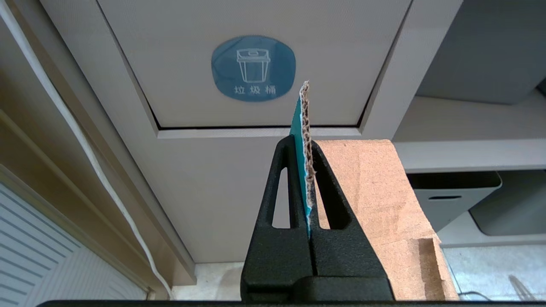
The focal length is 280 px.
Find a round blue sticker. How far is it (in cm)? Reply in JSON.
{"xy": [253, 63], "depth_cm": 32.2}
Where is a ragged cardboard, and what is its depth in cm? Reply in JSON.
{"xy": [363, 160], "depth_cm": 15.8}
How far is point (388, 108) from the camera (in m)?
0.370
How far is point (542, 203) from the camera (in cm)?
69.3
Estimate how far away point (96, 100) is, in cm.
37.3
